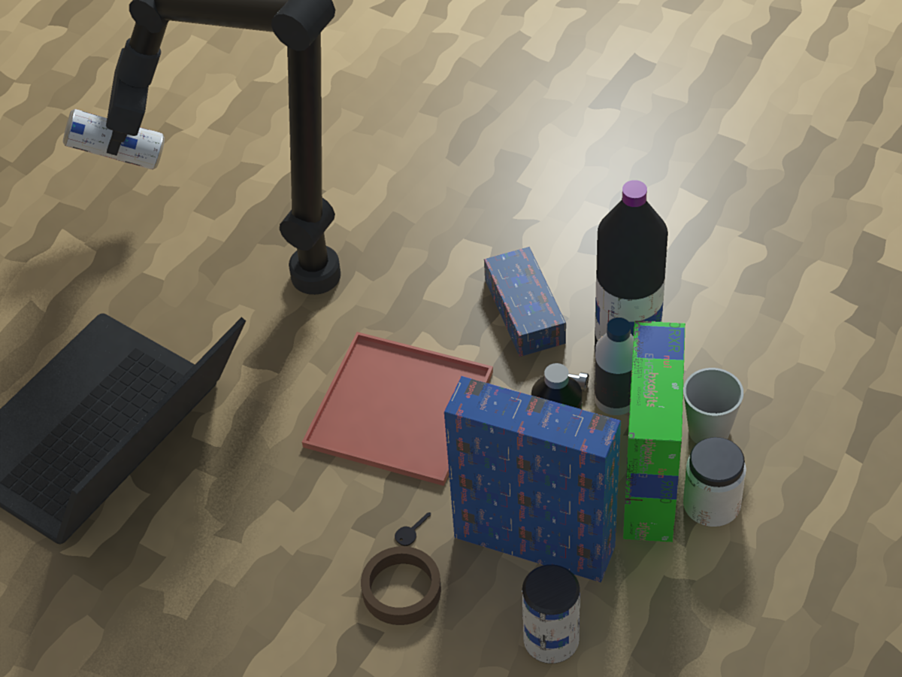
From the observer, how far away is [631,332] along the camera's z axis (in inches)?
91.25

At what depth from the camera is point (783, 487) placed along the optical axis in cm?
226.3

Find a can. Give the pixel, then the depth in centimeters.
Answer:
(551, 613), 203.0 centimeters

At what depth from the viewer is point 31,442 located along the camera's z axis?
2.348 m

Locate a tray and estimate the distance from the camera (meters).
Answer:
(391, 407), 2.368 meters

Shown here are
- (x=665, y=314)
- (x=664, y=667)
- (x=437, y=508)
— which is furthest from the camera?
(x=665, y=314)

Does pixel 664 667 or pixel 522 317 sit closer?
pixel 664 667

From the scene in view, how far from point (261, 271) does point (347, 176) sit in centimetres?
21.4

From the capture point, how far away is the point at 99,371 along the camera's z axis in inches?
95.17

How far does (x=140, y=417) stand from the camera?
7.755ft

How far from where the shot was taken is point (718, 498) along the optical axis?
2.176 m

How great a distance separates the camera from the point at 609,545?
2.173m

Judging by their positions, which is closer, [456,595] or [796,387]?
[456,595]

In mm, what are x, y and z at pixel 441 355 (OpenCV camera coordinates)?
(-13, 23, 2407)

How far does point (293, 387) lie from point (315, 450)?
0.111m

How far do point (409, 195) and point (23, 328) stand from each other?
0.579 metres

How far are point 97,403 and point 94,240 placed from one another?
30.8 centimetres

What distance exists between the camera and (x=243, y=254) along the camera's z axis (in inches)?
100.54

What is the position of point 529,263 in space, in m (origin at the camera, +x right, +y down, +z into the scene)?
(0.108, -0.102, 2.458)
